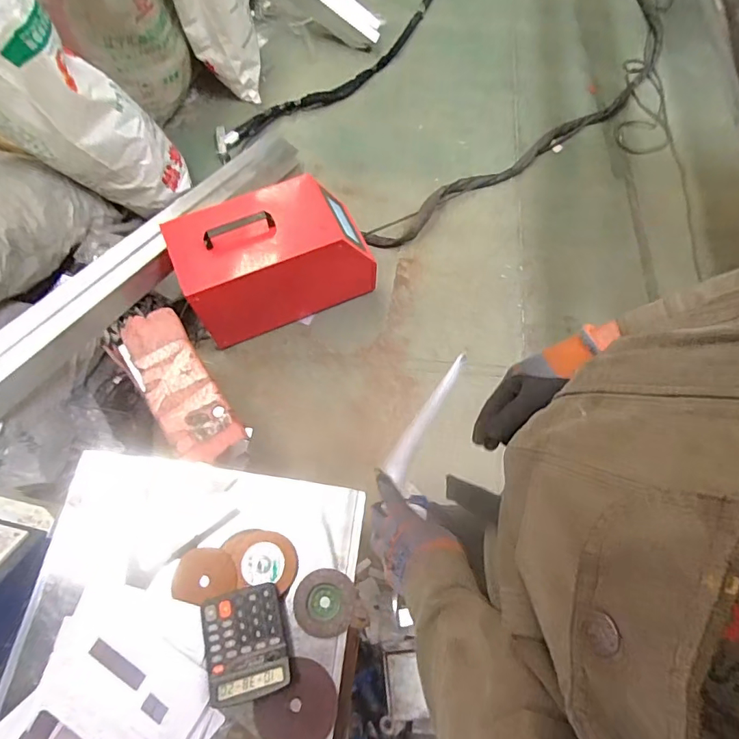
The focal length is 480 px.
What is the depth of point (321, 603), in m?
0.750
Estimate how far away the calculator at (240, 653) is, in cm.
72.1
